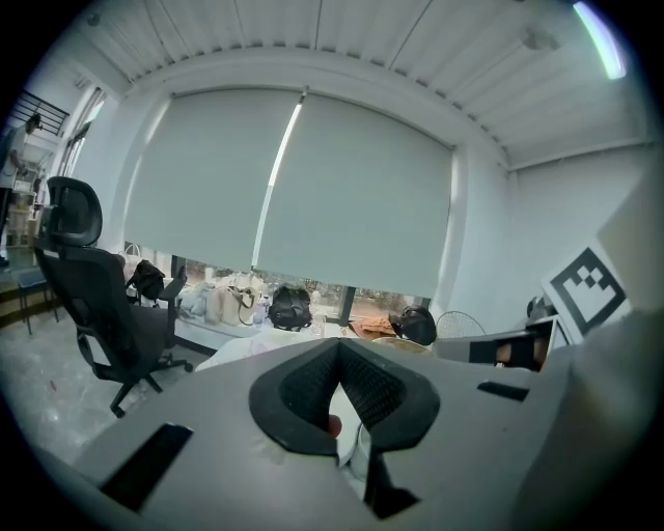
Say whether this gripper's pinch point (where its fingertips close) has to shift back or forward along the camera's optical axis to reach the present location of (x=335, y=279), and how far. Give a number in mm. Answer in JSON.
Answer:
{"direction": "forward", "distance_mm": 1167}

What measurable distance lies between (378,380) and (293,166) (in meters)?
1.403

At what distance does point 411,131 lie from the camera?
1248 millimetres

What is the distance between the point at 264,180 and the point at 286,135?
462 millimetres

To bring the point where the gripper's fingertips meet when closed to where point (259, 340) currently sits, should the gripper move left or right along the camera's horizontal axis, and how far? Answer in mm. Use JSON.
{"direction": "left", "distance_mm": 497}

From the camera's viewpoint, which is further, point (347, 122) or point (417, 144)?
point (417, 144)

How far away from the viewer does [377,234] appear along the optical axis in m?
1.298

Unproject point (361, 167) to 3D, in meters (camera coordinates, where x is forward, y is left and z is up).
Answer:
(1.211, -0.217, 0.843)

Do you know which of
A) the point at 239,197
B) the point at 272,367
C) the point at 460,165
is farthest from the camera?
the point at 460,165

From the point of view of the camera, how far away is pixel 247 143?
3.331 ft

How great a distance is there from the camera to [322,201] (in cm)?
118.9

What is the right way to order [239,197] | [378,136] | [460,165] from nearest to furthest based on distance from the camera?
[239,197] → [378,136] → [460,165]

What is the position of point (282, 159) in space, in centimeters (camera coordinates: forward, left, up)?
(109.4, 43.5, 86.4)

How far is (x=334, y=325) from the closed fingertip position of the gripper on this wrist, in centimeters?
136.8

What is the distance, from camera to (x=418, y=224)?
136.0 centimetres

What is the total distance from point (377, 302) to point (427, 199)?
3.969ft

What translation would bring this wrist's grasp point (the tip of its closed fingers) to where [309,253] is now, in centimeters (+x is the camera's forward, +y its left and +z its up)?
(110.8, 21.7, 14.6)

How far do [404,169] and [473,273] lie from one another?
4.140 feet

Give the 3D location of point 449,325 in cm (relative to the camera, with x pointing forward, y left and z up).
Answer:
(128.2, -110.8, -58.6)

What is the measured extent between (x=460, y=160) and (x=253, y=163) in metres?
2.119

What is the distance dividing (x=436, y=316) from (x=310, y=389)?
1.751 m

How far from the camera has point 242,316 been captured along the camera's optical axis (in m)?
1.019

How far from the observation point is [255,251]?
1147 mm

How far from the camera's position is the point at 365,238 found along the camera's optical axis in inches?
50.52

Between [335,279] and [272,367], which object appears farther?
[335,279]

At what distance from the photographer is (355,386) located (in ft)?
0.288
